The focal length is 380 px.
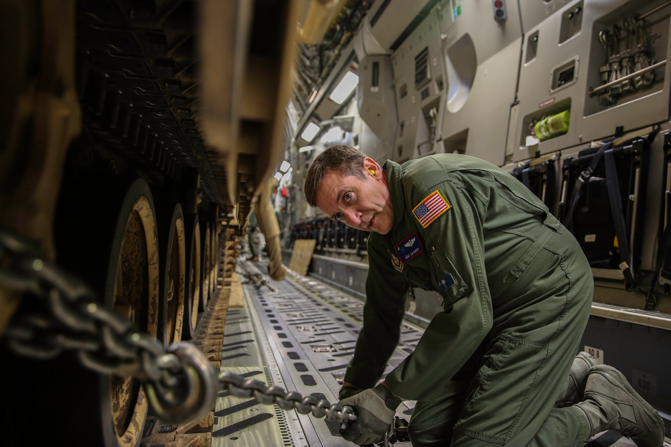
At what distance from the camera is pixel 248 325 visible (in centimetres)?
385

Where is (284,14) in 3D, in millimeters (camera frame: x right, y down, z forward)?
(-69, -281, 514)

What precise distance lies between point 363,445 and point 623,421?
1.19 m

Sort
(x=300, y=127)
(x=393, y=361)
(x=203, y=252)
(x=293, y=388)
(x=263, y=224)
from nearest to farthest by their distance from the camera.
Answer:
(x=263, y=224)
(x=293, y=388)
(x=393, y=361)
(x=203, y=252)
(x=300, y=127)

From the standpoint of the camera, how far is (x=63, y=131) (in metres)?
0.50

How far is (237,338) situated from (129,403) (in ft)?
6.40

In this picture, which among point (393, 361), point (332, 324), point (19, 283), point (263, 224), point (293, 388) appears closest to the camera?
point (19, 283)

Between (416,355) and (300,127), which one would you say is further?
(300,127)

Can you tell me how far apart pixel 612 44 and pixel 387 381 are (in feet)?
10.2

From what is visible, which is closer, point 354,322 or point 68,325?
point 68,325

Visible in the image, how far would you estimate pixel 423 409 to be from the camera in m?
1.60

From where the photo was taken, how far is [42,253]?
0.48m

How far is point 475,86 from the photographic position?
4270mm

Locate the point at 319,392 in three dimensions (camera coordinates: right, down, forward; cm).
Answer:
(-10, 99, 225)

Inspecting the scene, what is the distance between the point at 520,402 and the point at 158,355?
132cm

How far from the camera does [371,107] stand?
6406 millimetres

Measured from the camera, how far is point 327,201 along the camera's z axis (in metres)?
1.54

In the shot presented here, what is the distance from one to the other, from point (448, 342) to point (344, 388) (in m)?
0.63

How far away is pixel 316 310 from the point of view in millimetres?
4941

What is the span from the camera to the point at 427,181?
1415 millimetres

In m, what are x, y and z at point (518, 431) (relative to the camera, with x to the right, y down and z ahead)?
(0.65, 0.74, 1.37)

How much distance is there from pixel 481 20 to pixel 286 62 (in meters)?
4.41

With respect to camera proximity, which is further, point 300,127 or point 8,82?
point 300,127
